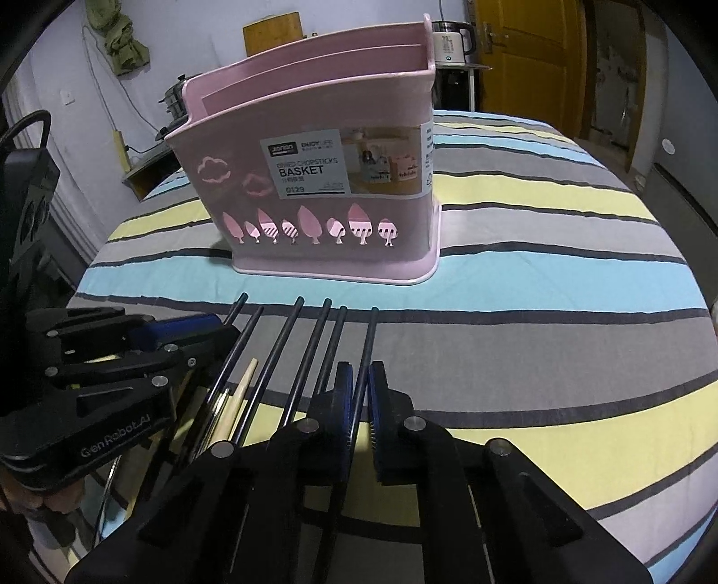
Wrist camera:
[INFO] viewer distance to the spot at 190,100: 0.12 meters
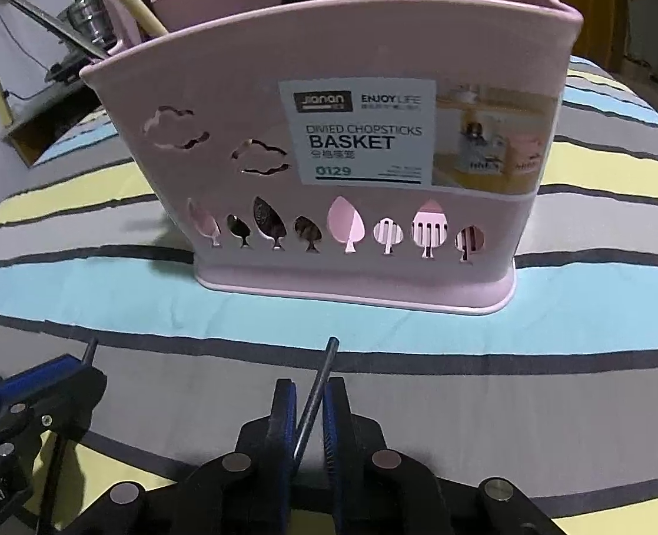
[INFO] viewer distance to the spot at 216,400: 0.12 meters
